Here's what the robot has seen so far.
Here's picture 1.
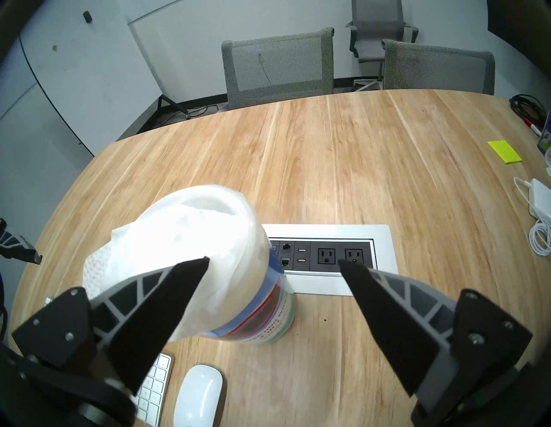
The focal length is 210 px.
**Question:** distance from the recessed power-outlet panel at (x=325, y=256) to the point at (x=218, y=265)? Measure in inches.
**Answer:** 9.6 inches.

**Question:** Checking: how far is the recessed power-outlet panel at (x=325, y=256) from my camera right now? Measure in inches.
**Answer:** 13.0 inches.

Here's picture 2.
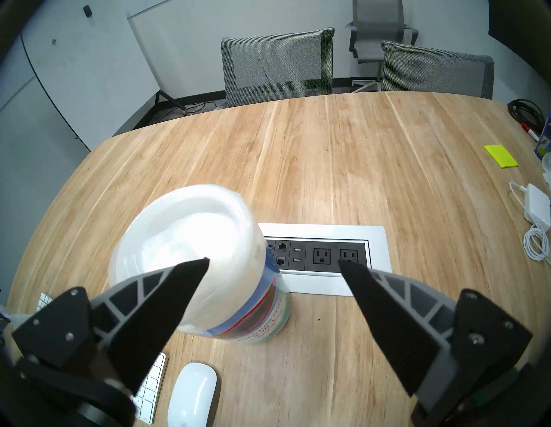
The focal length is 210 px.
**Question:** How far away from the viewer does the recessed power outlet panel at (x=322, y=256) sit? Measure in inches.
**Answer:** 13.1 inches.

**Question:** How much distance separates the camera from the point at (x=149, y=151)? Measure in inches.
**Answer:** 25.0 inches.

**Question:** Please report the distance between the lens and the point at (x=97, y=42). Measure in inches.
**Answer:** 54.8 inches.

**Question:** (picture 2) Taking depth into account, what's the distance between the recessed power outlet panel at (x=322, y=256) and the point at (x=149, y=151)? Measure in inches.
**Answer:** 24.4 inches.

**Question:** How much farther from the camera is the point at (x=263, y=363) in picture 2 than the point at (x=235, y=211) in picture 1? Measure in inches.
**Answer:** 4.5 inches.

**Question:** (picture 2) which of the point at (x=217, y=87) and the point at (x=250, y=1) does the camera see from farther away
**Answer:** The point at (x=217, y=87).

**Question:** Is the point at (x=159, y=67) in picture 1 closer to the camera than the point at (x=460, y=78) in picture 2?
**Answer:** No.

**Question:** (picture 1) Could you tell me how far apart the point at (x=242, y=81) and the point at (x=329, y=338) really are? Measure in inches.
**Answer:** 36.7 inches.

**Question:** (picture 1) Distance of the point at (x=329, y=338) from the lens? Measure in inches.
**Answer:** 10.3 inches.

